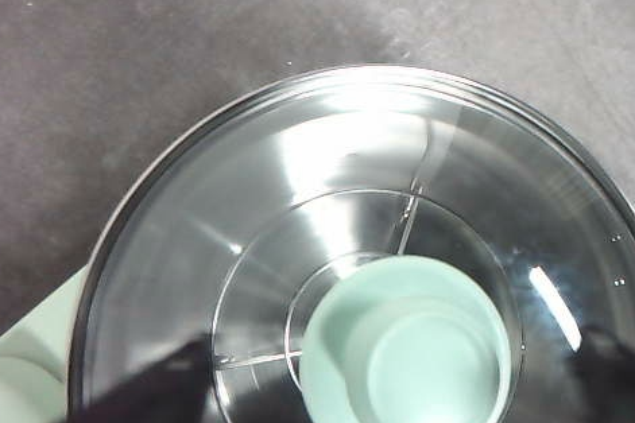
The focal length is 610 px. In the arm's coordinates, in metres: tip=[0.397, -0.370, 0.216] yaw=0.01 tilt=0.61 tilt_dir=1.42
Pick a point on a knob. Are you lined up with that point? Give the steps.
Knob: at (405, 363)
Where the gripper would land, going straight down: (403, 347)
Offset right in the picture ≈ 0.000 m
Offset up in the picture ≈ -0.003 m
Picture right, in the arm's axes = (cos(yaw), sin(yaw)) = (cos(0.01), sin(0.01)) = (1.000, 0.010)
Picture up, in the arm's axes = (-sin(yaw), cos(yaw)) = (-0.010, 1.000)
Move = offset right * picture right + offset up * picture up = 0.000 * (1.000, 0.010) + (-0.003) * (-0.010, 1.000) = (0.000, -0.003) m
New position = tip + move = (0.397, -0.370) + (0.000, -0.003) = (0.397, -0.373) m
Length of the move = sqrt(0.000^2 + (-0.003)^2) = 0.003 m
Lined up (within 0.02 m)? 0.003 < 0.02, so yes
